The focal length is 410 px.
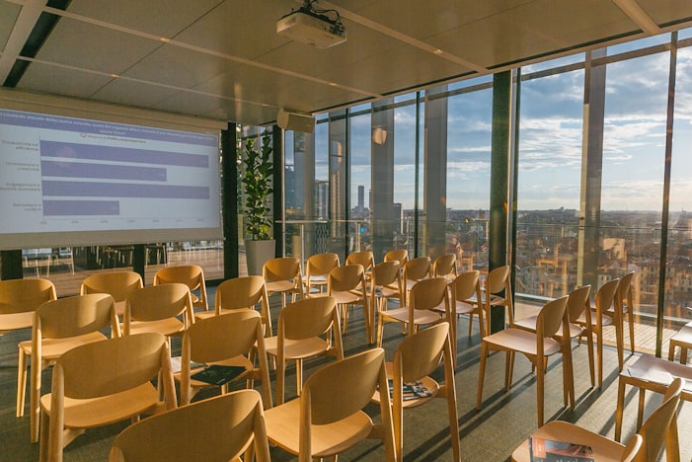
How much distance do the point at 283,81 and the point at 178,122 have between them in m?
2.57

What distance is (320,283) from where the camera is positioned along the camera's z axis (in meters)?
5.10

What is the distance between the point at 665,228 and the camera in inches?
142

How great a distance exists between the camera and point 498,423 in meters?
2.65

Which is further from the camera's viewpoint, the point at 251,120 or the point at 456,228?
the point at 251,120

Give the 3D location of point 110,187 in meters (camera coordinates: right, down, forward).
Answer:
(-3.33, -0.62, 6.48)

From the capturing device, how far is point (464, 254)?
5.51 m

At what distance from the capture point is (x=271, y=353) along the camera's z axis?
9.60 ft

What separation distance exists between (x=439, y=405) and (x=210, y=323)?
1.82 meters

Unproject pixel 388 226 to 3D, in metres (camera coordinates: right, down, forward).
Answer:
(0.72, -0.07, 6.68)

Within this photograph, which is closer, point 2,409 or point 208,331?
point 208,331

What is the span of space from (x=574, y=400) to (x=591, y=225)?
220cm

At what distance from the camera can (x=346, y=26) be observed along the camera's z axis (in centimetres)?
347

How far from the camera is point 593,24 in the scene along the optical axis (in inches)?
123

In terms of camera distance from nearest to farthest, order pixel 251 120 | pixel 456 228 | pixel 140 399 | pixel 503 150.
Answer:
pixel 140 399
pixel 503 150
pixel 456 228
pixel 251 120

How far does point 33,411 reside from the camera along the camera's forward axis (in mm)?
2770

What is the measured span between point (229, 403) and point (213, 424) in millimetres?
74

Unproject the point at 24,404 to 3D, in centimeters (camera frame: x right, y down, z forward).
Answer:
(-226, 125, 326)

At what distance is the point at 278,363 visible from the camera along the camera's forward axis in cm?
255

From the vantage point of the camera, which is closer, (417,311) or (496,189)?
(417,311)

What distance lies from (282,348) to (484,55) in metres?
3.35

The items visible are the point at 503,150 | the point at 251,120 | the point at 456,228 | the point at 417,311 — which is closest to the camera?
the point at 417,311

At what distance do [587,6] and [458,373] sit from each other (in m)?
3.06
